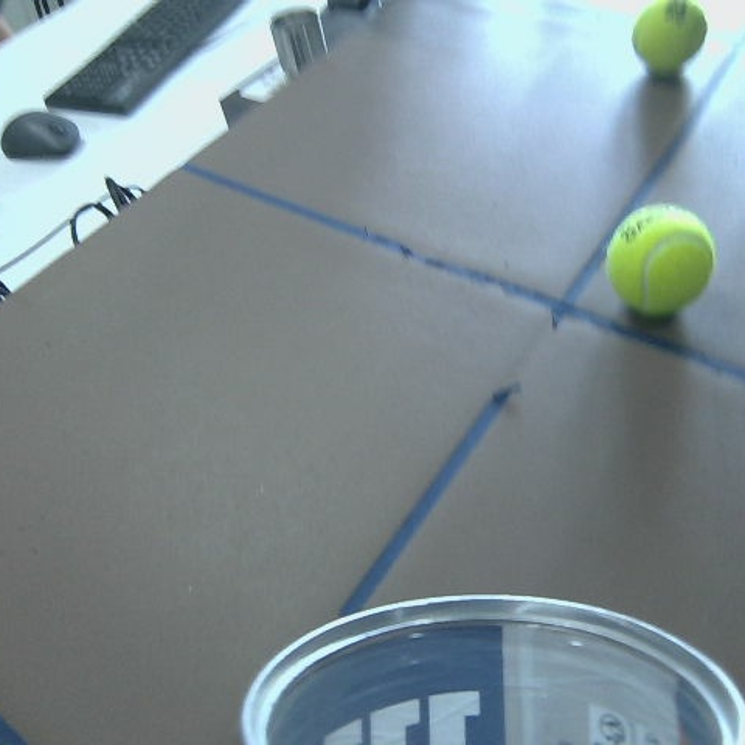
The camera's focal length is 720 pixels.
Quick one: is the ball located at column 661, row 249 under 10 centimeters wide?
yep
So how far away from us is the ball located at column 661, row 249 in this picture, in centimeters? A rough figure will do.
46 centimeters
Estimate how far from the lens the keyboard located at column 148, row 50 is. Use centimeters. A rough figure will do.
106 centimeters
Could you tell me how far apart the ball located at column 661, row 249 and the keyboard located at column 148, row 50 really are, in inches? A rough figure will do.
36 inches
